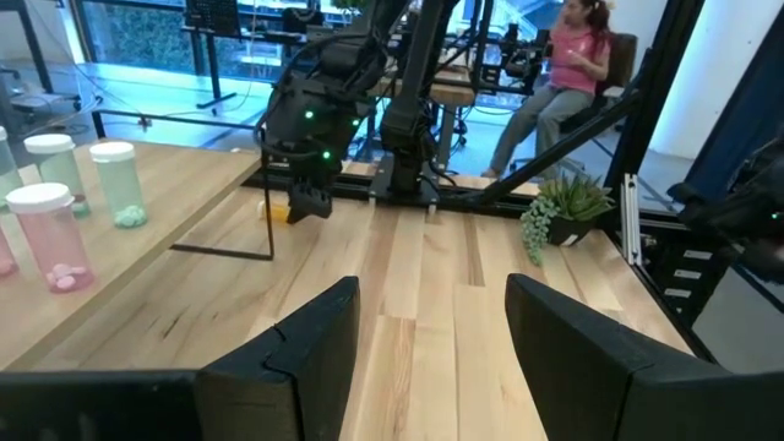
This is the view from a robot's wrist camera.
Operator: distance gripper fingertips→the bottle seen at 39,201 (millimeters)? Number only.
Robot: 239
